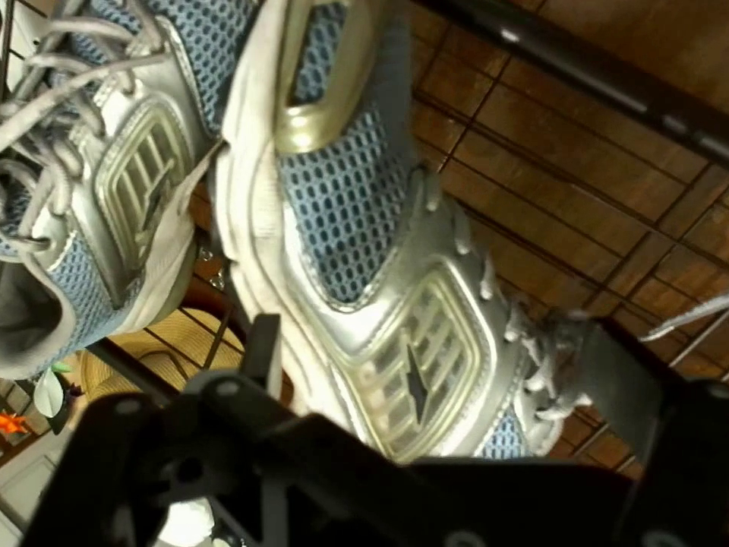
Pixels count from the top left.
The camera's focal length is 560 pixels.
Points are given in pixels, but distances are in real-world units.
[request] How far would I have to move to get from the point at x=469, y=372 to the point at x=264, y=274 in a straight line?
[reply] 7.6 centimeters
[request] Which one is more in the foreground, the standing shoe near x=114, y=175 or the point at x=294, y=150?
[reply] The point at x=294, y=150
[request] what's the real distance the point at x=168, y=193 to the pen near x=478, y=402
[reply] I can't answer that: there isn't a pen in the photo.
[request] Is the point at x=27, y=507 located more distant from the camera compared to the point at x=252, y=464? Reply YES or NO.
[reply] YES
